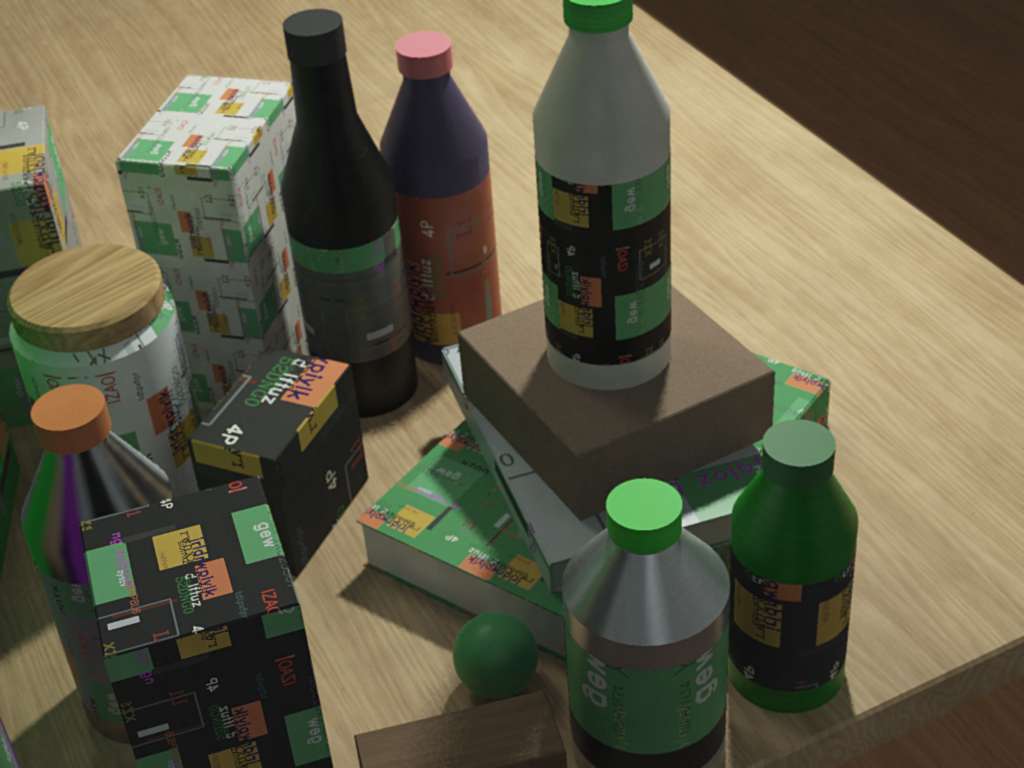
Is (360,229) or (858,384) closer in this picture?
(360,229)

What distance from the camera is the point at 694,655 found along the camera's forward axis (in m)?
0.661

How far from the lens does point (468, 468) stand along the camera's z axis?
0.847m

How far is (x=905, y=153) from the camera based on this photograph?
8.969 feet

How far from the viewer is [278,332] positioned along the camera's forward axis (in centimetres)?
92.6

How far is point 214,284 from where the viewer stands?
887 millimetres

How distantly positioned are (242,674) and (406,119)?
40.4 cm

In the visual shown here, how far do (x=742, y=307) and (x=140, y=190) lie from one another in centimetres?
36.5

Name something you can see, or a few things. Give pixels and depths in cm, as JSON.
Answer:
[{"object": "box", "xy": [288, 445], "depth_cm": 79.8}]

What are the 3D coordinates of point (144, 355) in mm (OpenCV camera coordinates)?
(-178, -14, 796)

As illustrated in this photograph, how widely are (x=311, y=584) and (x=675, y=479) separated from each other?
0.192 metres

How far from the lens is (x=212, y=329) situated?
90.8 centimetres

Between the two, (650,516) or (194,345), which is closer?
(650,516)

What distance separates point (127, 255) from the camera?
0.821 m

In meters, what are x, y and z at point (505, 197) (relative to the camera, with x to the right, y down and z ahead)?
(-0.004, -0.126, 1.110)

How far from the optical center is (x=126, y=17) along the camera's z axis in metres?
1.367

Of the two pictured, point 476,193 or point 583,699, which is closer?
point 583,699

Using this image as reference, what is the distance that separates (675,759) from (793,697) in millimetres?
75
